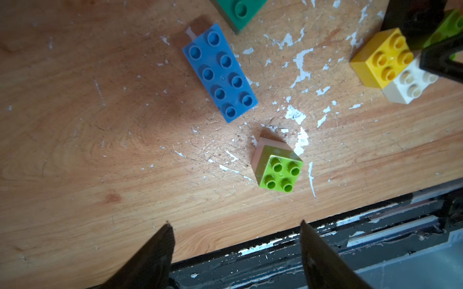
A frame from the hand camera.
To bring the long blue eight-stud plastic brick seen at (209, 55) horizontally closer to the yellow brick seen at (384, 56), is moving it rightward in the image the wrong way? Return JSON.
Answer: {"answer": "no"}
Which way does the yellow brick seen at (384, 56) slide in the picture if it's pulled away from the long blue eight-stud plastic brick seen at (209, 55), right or left? Return JSON.
Answer: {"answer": "right"}
